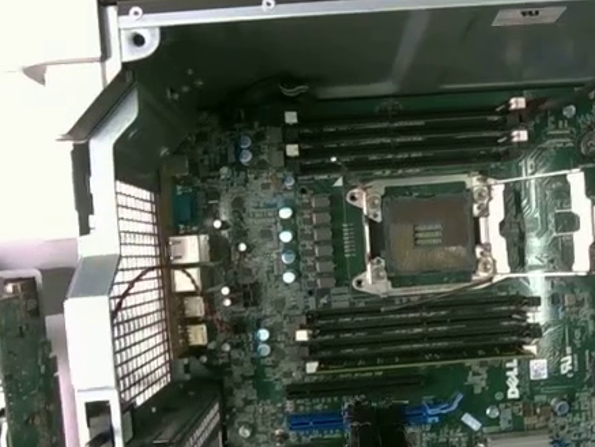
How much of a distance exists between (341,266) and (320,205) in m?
0.042

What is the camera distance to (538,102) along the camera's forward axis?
33.3 cm

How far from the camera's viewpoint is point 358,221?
0.350 metres

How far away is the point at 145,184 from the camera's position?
306 mm

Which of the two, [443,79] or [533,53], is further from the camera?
[443,79]

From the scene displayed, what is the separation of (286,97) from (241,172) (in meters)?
0.056

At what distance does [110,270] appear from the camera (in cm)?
21.6

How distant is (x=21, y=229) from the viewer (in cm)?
38.7

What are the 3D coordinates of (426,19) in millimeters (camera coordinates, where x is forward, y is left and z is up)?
(244, -59, 92)

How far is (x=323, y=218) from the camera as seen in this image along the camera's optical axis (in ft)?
1.137

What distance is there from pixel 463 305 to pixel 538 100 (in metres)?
0.140

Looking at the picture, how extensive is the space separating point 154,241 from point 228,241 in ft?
0.181

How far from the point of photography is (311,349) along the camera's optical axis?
338 millimetres

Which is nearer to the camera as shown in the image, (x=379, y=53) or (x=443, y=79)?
(x=379, y=53)

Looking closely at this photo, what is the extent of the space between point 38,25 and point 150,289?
0.139m

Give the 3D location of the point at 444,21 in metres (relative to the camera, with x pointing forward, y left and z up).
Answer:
(0.247, -0.067, 0.092)

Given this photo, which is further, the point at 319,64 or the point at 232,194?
the point at 232,194

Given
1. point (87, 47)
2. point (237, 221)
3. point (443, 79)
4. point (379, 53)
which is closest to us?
point (87, 47)

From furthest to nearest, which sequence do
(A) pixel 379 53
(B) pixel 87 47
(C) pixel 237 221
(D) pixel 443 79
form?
(C) pixel 237 221, (D) pixel 443 79, (A) pixel 379 53, (B) pixel 87 47

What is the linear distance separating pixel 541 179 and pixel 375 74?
0.126 meters

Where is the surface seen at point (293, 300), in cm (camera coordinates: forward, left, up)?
(35.0, 0.2, -5.0)

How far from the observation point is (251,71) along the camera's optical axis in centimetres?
30.5

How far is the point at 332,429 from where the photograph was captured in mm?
344
